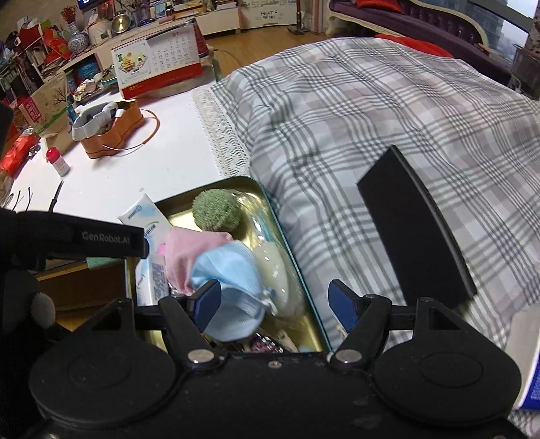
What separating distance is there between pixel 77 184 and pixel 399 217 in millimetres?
610

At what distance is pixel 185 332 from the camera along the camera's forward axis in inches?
2.60

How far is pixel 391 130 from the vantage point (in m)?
0.32

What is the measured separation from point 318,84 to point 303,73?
0.04m

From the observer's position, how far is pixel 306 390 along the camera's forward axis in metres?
0.04

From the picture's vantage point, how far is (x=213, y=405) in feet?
0.13

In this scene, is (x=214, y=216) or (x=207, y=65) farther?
(x=207, y=65)

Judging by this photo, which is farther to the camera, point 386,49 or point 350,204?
point 386,49

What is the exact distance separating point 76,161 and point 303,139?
58.5 centimetres

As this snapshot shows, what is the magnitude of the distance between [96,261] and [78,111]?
0.68 m

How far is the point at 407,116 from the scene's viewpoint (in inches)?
13.13

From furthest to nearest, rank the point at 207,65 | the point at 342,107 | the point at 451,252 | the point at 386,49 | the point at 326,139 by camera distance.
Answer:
the point at 207,65, the point at 386,49, the point at 342,107, the point at 326,139, the point at 451,252

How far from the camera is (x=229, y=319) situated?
0.20 m

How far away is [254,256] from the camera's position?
25.7cm

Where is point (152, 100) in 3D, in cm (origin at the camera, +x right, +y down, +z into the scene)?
(-36.1, -35.6, 60.5)

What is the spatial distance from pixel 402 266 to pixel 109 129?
0.61 meters

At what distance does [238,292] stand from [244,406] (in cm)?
15.1

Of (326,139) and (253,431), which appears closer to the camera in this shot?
(253,431)

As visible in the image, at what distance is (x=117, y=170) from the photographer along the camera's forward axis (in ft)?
1.46

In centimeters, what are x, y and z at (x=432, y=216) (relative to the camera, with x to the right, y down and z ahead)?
(12.6, -0.5, 17.7)

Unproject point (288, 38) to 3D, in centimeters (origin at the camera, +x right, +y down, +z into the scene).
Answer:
(9.8, -156.9, 172.9)

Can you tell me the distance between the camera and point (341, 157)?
292mm

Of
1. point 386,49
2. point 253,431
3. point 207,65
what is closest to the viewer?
point 253,431
